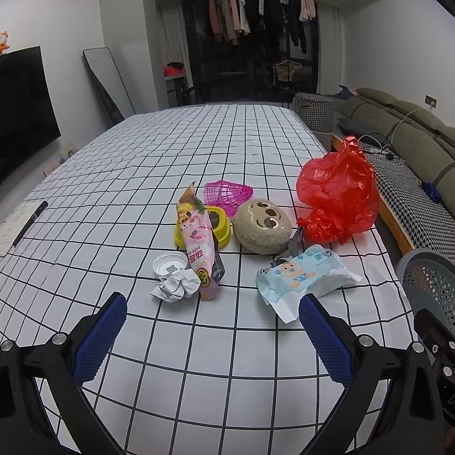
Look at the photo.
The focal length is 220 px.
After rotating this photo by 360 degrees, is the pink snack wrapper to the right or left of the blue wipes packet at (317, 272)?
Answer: left
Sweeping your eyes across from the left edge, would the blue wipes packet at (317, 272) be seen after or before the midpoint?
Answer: after
